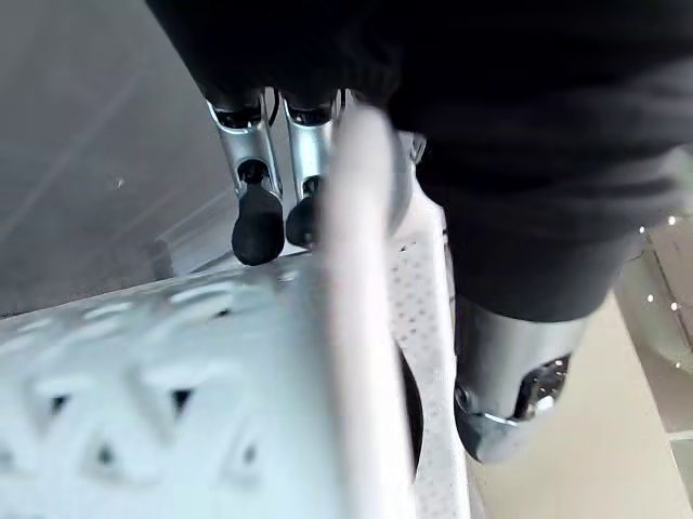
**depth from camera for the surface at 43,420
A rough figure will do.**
Its depth is about 3 in.

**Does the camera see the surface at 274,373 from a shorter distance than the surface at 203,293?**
yes

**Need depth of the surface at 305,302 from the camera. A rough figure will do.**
Somewhere near 3 in.

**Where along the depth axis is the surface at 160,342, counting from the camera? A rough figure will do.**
3 in or so.

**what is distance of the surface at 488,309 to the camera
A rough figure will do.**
About 3 in.

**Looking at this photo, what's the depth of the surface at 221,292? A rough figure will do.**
I'd say 3 in.

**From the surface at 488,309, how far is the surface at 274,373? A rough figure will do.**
Close to 2 in.

